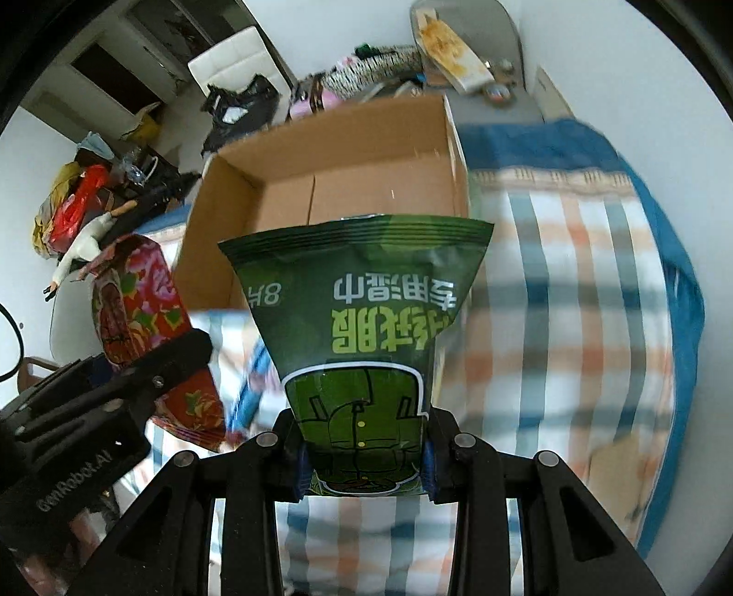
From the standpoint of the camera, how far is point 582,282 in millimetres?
258

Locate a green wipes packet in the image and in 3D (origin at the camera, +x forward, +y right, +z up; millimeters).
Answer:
[367,331], at (76, 0, -9)

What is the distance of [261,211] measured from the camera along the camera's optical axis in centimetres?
41.8

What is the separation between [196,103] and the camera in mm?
2332

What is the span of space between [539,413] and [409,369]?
0.279 m

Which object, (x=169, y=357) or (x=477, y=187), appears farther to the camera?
(x=477, y=187)

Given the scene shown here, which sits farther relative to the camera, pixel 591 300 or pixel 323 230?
pixel 591 300

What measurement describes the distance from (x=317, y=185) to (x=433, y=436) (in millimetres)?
398

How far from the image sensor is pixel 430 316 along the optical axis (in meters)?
0.077

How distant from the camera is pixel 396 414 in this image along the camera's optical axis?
7.9 cm

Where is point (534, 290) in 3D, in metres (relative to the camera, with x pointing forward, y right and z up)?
(0.270, 0.182, 0.010)

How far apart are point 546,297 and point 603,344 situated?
9.7 centimetres

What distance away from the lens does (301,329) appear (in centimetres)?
7.7

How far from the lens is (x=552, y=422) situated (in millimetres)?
250

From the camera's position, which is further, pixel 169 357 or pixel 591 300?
pixel 591 300

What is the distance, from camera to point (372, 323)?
7.6cm

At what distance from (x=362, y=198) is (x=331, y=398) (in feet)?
1.111

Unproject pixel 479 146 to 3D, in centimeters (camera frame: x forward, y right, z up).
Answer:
(33.9, 15.9, 21.5)
